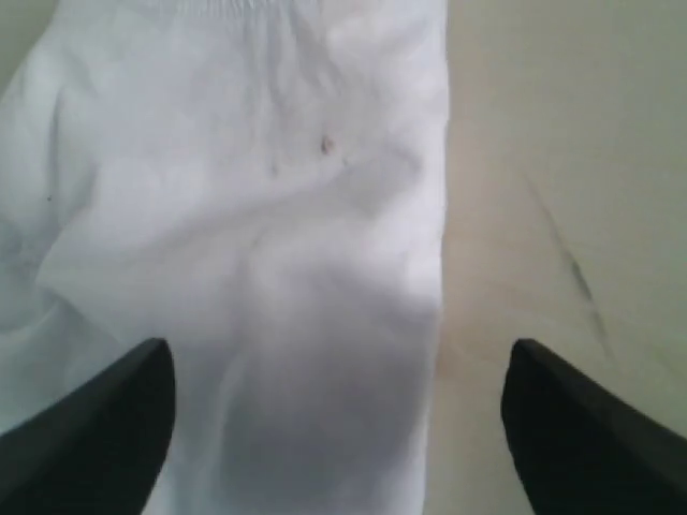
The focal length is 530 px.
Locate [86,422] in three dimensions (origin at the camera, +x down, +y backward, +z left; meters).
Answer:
(0.028, -0.081, 0.039)

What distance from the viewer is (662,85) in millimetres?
134

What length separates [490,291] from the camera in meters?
0.142

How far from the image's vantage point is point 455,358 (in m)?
0.142

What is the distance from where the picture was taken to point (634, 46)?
0.456ft

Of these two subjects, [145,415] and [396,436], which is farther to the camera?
[396,436]

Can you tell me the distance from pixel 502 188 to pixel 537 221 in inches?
0.53

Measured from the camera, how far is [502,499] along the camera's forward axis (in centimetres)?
12.9

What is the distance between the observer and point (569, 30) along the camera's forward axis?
148 mm

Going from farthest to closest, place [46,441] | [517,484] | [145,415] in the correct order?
[517,484], [145,415], [46,441]

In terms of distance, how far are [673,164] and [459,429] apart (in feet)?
0.275

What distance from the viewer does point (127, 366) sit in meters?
0.099

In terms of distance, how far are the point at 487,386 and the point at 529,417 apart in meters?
0.033

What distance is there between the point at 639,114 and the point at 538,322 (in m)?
0.058

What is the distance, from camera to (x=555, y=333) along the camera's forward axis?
0.431ft

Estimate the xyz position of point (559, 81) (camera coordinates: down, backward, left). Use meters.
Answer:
(-0.043, -0.146, -0.060)

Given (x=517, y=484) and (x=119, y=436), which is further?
(x=517, y=484)

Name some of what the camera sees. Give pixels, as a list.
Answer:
- shirt (247, 215)
